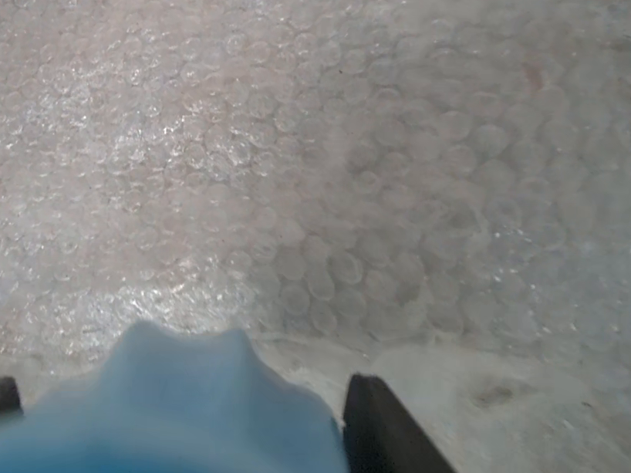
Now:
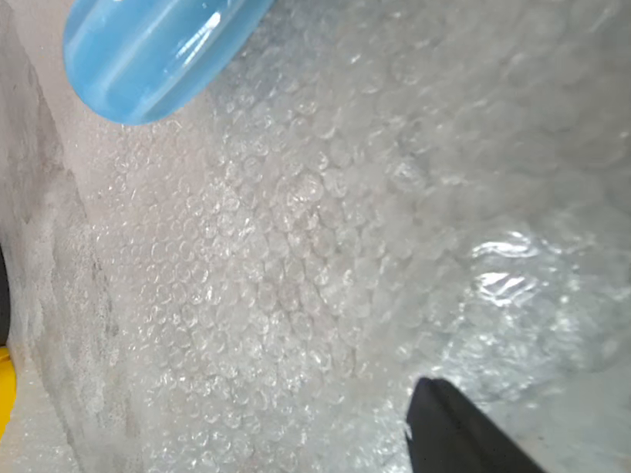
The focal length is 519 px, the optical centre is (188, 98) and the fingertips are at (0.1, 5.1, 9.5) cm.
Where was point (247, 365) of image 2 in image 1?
[58, 209]
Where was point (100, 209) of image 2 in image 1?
out of view
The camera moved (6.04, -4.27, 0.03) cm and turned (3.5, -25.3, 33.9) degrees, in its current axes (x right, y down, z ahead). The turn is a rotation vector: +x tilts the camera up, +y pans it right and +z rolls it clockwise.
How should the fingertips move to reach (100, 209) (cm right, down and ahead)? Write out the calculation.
Same point in image 1: out of view, so can't triangulate
Depth ≈ 32.9 cm
Right of the camera ≈ -5.5 cm
Down from the camera ≈ 6.5 cm
From the fingertips = (right, down, depth) - fingertips = (-5.5, 6.5, 32.9) - (0.1, 5.1, 9.5) = (-5.6, 1.4, 23.4) cm
Between the fingers? no
